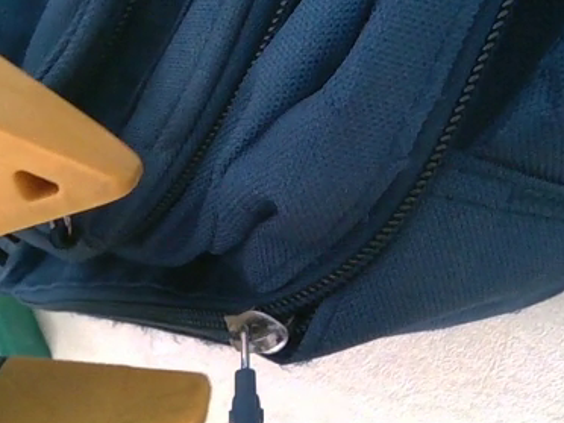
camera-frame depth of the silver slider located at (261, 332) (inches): 4
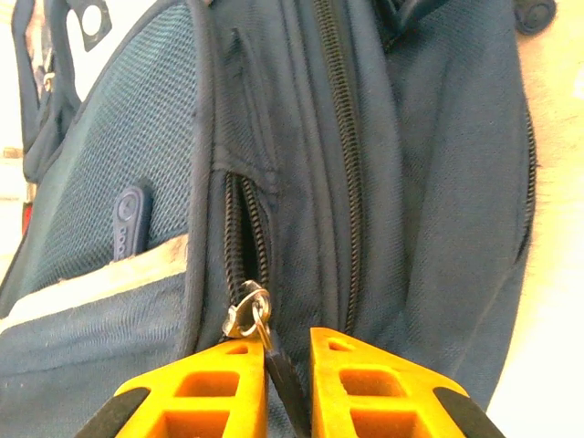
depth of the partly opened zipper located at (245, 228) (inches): 4
